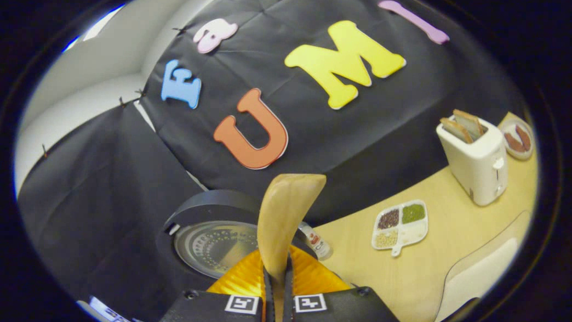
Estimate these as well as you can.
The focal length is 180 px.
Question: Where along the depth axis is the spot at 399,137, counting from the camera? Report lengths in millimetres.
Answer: Approx. 526 millimetres

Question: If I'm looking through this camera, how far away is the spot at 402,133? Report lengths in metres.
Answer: Approx. 0.516 metres

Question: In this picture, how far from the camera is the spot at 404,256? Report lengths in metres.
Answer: Approx. 0.286 metres

